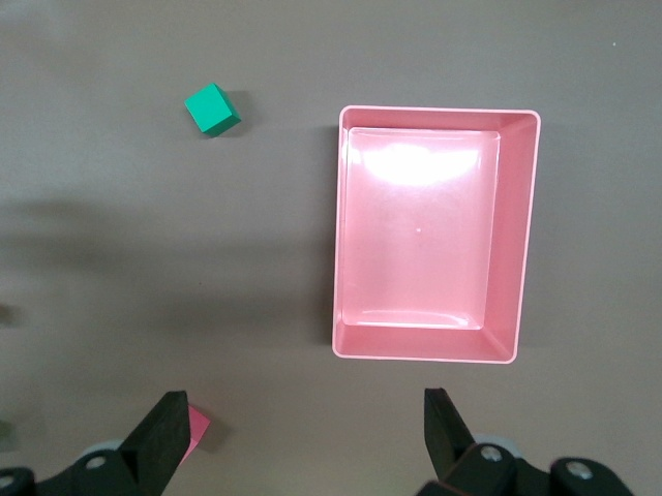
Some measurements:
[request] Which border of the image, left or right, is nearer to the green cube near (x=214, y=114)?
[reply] left
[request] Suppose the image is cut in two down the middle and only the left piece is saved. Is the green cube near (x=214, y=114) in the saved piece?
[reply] yes
